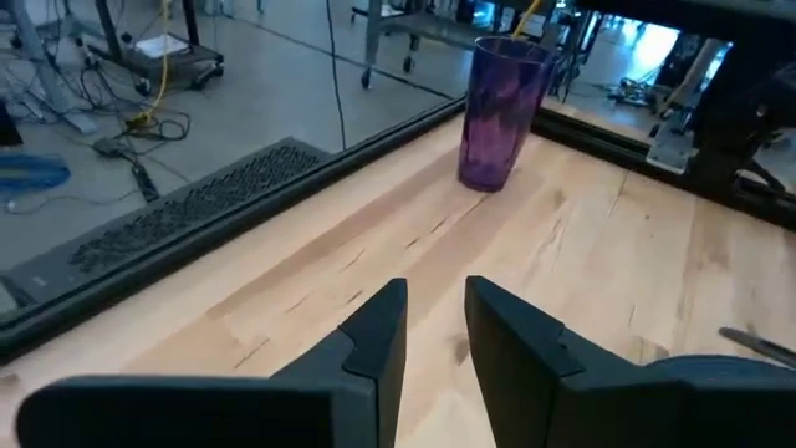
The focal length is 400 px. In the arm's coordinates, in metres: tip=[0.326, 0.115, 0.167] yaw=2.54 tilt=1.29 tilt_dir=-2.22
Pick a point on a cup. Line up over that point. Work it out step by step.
Cup: pixel (500, 112)
Where the gripper would land: below the image
Error right in the image: about 0.102 m
Error up in the image: about 0.334 m
Image right, in the arm's axes = (cos(yaw), sin(yaw)) = (cos(2.54), sin(2.54)) = (-0.824, 0.566)
Image up, in the arm's axes = (-sin(yaw), cos(yaw)) = (-0.566, -0.824)
Move = error right * image right + error up * image up = 0.102 * (-0.824, 0.566) + 0.334 * (-0.566, -0.824) = (-0.273, -0.217) m
Target = tip + move = (0.326, 0.115) + (-0.273, -0.217) = (0.053, -0.102) m
Distance to move = sqrt((-0.273)^2 + (-0.217)^2) = 0.349 m
Lined up before the move (within 0.02 m)? 0.349 >= 0.02, so no
